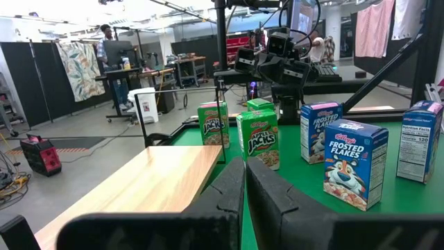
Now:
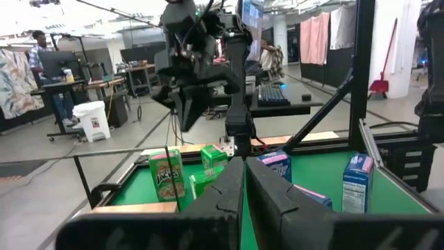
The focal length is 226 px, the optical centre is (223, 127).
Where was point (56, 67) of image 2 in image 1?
[117, 55]
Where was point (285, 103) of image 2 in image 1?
[336, 79]
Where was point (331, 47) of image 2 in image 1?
[394, 37]
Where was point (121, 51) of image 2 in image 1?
[172, 44]
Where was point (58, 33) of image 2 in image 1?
[120, 27]
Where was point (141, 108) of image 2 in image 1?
[187, 97]
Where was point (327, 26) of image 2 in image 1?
[390, 13]
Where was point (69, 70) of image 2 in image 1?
[127, 58]
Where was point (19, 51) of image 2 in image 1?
[88, 44]
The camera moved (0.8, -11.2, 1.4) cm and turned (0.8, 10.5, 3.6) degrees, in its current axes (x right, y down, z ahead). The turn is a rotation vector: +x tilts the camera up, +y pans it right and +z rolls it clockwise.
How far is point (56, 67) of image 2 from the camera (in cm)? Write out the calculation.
In image 1: (117, 55)
Lens distortion: small
Corrected for the turn = (117, 55) rotated by (-0.8, -10.5, -3.6) degrees = (57, 59)
Parallax in y = 59 - 67 = -8 px, too small to triangulate
Estimated depth ~ 354.6 cm
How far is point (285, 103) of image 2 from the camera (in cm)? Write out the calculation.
In image 1: (336, 79)
Lens distortion: small
Corrected for the turn = (336, 79) rotated by (-0.8, -10.5, -3.6) degrees = (285, 80)
Parallax in y = 80 - 103 = -23 px
Pixels from centre = 80 - 127 = -47 px
Depth = (focal length * move down - pixels from centre * move ahead) / parallax = (226 * (-11.2) - (-47) * 1.4) / (-23) = (-2531.2 - (-65.8)) / (-23) = -2465.4 / (-23) = 107.2 cm
